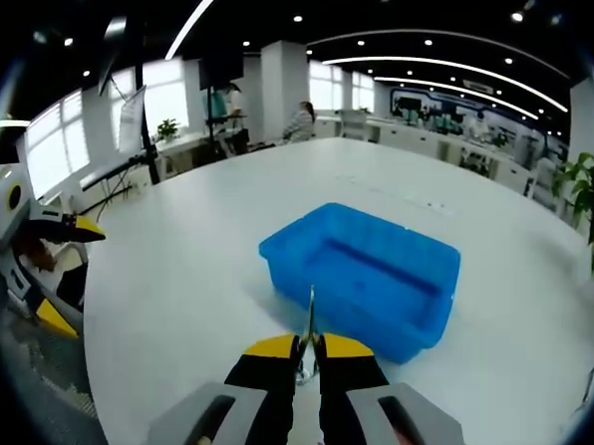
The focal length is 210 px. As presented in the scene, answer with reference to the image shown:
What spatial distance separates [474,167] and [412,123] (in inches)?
80.63

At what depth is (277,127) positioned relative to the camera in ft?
13.010

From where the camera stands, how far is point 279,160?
0.656 metres

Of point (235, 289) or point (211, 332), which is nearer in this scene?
point (211, 332)

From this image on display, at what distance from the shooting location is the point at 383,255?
8.90 inches

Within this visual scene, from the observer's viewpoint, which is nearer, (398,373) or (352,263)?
(398,373)

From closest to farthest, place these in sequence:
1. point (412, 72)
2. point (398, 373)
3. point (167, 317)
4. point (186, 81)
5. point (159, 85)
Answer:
point (398, 373) → point (167, 317) → point (159, 85) → point (186, 81) → point (412, 72)

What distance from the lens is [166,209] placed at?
0.398 m

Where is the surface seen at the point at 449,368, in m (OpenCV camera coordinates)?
(0.129, 0.123, 0.110)

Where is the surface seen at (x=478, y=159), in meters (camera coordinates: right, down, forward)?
(3.421, -1.269, 2.759)

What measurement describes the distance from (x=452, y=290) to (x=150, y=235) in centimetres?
42.7

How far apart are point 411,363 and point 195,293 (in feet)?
0.734

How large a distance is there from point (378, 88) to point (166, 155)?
5.944m

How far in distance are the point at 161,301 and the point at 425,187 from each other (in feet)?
1.849

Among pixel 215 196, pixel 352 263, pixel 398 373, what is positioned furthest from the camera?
pixel 215 196

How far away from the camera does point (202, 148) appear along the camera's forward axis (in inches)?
89.90

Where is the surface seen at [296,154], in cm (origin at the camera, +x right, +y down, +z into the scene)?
(-0.3, -23.9, 71.8)

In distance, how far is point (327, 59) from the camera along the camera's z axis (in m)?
4.307

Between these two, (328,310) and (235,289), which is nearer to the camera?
(328,310)

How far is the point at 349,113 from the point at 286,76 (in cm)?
176.7

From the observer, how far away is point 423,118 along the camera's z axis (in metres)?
4.109

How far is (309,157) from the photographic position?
2.206 ft

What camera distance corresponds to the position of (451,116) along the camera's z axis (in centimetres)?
363.3
